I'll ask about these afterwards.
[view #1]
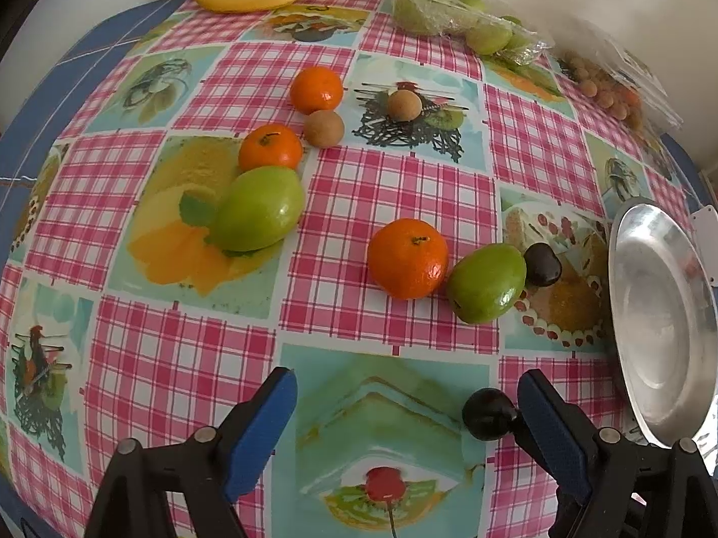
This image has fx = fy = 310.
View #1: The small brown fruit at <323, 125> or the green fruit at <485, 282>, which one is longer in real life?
green fruit

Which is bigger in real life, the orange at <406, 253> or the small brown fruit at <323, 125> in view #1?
orange

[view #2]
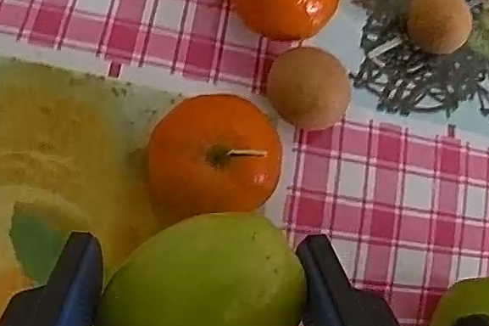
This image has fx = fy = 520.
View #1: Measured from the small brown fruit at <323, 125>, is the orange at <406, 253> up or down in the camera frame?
down

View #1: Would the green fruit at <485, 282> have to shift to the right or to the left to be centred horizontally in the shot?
left

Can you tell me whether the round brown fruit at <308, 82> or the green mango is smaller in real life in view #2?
round brown fruit

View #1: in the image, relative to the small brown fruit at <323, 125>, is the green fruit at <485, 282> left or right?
right

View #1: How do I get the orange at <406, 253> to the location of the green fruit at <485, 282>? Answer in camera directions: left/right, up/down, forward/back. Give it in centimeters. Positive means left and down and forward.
[-4, +1, +1]

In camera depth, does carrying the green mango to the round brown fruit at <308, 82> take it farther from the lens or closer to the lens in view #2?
farther

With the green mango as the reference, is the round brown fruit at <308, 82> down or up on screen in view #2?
up

